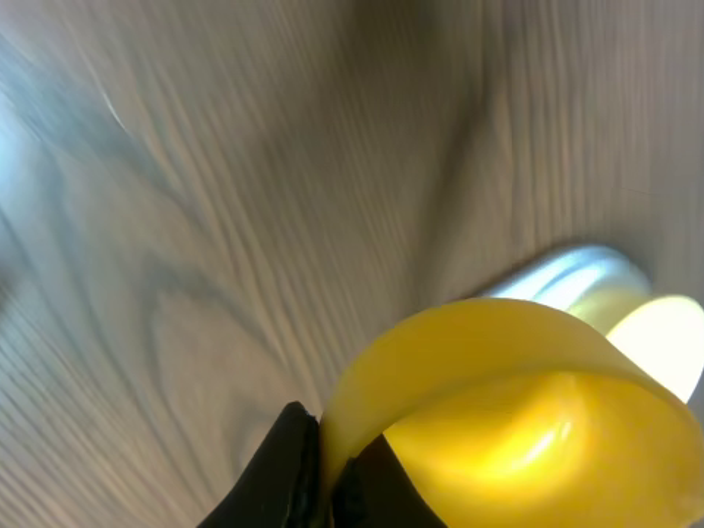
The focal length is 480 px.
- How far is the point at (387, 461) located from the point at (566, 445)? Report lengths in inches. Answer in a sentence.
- It's about 2.5 inches.
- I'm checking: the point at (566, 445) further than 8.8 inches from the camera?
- no
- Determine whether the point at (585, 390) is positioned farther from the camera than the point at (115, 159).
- no
